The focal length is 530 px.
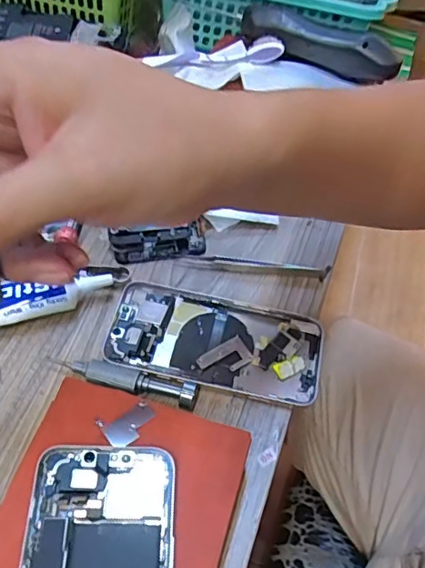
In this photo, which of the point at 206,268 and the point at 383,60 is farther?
the point at 383,60

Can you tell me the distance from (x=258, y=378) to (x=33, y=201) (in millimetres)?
214

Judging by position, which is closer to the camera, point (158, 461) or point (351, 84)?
point (158, 461)

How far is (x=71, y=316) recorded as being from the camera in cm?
37.5

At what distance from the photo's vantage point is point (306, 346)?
368mm

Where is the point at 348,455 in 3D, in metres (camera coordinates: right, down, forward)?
(0.135, 0.170, 0.512)

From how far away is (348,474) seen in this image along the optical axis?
51.2 cm

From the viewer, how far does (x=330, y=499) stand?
21.16 inches

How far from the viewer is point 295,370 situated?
0.355m

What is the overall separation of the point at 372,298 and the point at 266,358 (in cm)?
98.8

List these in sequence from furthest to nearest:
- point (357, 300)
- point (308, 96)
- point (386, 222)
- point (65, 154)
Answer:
point (357, 300), point (386, 222), point (308, 96), point (65, 154)

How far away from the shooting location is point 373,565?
0.457m

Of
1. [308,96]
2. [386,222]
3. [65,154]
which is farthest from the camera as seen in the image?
[386,222]

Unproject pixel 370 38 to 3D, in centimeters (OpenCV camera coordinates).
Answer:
(13.1, -20.2, 46.6)

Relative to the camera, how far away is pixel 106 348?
351 mm

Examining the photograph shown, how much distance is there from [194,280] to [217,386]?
9.4 centimetres

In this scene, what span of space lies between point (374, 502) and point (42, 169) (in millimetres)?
456

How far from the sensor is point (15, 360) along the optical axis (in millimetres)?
351

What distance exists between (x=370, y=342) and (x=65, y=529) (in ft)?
1.407

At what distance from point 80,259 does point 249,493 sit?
17.6 cm

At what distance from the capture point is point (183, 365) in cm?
35.3

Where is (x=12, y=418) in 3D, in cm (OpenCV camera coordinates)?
(-12.9, 8.6, 32.6)

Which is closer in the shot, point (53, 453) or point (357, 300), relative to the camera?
point (53, 453)
